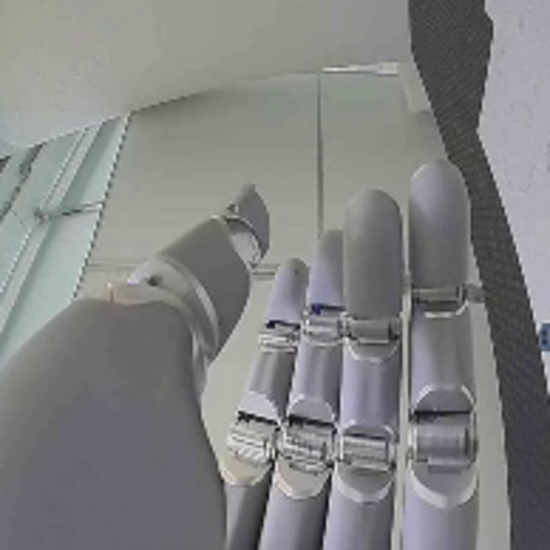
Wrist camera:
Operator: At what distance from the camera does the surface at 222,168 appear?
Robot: About 151 centimetres.
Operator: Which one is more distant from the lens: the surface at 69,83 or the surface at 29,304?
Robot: The surface at 29,304.
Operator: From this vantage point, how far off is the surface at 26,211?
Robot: About 190 centimetres.
